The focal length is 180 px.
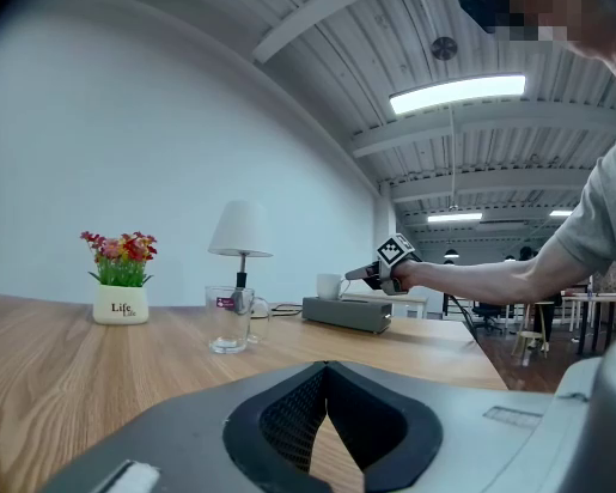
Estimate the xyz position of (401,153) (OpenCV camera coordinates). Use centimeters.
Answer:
(152.4, -157.3, 265.1)

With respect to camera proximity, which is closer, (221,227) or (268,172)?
(221,227)

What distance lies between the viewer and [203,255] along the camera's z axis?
41.73 inches

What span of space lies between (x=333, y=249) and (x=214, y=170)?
4.891 ft

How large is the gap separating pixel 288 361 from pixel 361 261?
2.665 meters

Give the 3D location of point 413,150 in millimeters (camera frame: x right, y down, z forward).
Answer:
(1668, -1592, 2505)

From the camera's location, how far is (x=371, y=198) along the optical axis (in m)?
3.287

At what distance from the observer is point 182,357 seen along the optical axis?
0.199m

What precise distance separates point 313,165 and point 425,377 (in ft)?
6.873

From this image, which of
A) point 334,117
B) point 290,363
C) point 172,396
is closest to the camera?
point 172,396

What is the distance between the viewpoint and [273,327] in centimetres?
41.1

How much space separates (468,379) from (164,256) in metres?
1.266

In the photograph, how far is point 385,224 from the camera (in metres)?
3.236

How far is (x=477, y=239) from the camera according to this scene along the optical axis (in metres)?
3.705

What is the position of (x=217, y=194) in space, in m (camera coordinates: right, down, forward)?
(-0.610, -0.357, 1.141)

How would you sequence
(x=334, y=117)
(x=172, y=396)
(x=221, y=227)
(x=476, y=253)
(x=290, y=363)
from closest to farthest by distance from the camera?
(x=172, y=396), (x=290, y=363), (x=221, y=227), (x=334, y=117), (x=476, y=253)

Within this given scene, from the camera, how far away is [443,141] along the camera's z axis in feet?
7.045

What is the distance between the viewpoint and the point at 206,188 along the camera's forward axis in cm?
108.5

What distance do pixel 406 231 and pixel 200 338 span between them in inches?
200.34

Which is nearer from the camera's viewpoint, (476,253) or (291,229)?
(291,229)

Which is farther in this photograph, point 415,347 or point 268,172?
point 268,172

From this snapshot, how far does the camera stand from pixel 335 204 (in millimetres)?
2268

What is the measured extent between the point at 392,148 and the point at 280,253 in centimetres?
252.8
